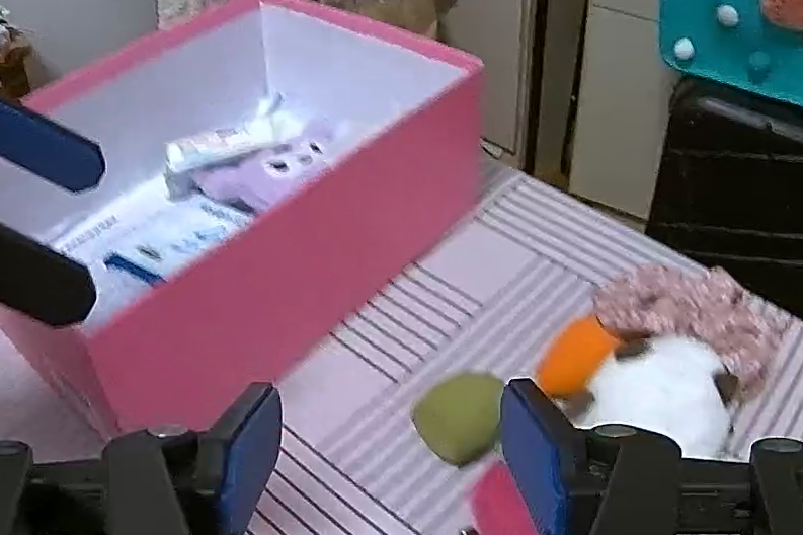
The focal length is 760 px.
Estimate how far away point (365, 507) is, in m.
0.341
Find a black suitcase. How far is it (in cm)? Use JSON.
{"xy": [773, 193], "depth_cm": 88.2}
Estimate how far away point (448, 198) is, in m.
0.472
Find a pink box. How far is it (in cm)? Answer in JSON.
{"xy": [238, 316], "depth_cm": 35.0}
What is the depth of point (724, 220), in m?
0.945
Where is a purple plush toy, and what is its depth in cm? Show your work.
Pixel: (249, 183)
Edges: (212, 199), (330, 147)
Apparent span = √((330 − 212)² + (199 − 147)²) = 129 px
Actual span ≈ 8.6 cm
Distance = focal length × actual span ÷ apparent span = 760 × 8.6 ÷ 129 = 50.7 cm
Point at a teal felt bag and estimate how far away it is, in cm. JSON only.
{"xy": [767, 5], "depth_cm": 77.0}
